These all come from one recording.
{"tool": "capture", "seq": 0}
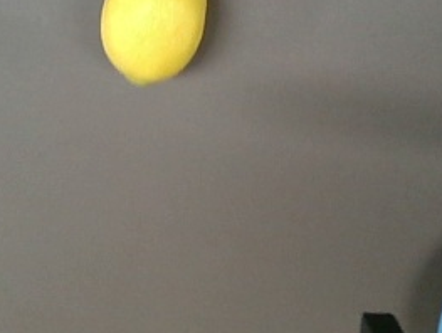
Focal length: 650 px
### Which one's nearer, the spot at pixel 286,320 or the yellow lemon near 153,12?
The yellow lemon near 153,12.

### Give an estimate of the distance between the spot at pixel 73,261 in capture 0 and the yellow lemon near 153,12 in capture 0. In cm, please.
22.8 centimeters.

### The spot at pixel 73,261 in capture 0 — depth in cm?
51.2 centimeters.

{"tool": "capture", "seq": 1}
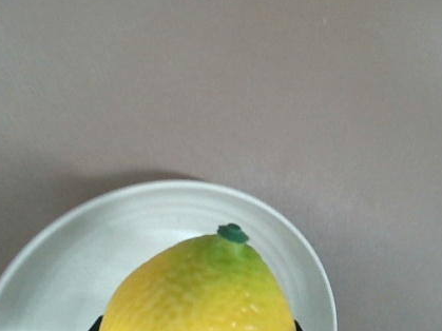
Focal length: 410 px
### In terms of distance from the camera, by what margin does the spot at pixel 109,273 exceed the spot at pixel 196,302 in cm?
10.8 centimeters.

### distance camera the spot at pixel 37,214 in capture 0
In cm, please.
50.0 centimeters.

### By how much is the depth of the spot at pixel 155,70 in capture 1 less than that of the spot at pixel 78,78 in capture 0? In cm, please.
22.3 centimeters.

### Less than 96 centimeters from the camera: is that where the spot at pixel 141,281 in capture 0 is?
Yes.

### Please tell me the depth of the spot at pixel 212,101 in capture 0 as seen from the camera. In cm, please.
44.6 centimeters.

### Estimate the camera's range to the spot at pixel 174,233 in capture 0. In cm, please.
49.0 centimeters.

